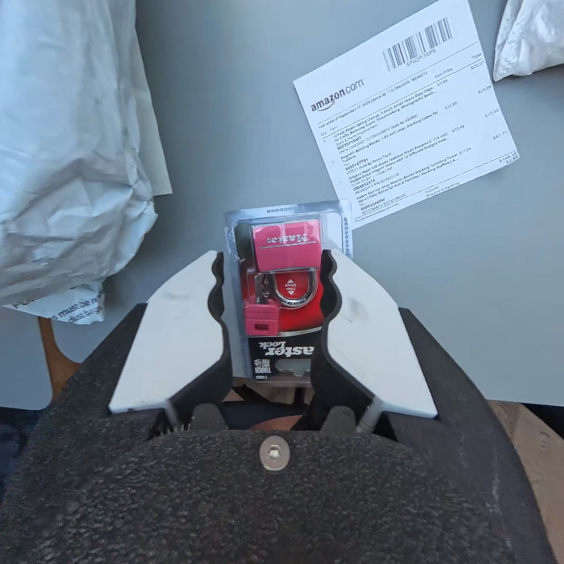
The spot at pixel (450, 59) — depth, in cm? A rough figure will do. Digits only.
15

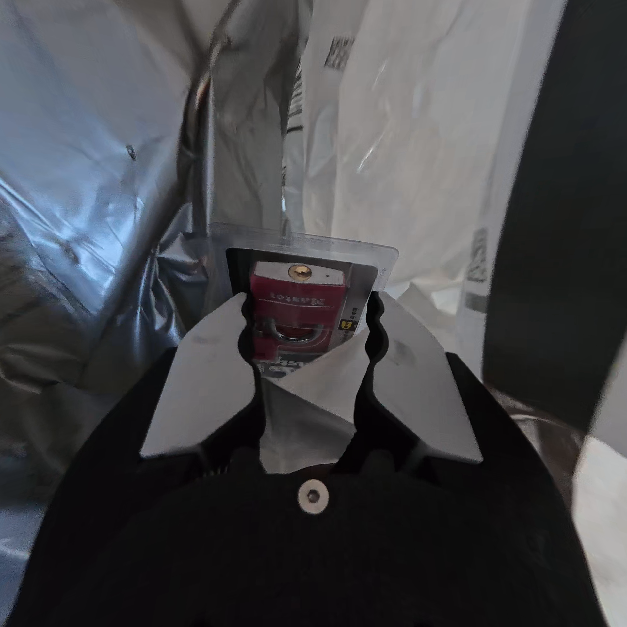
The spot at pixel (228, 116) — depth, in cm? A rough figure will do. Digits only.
16

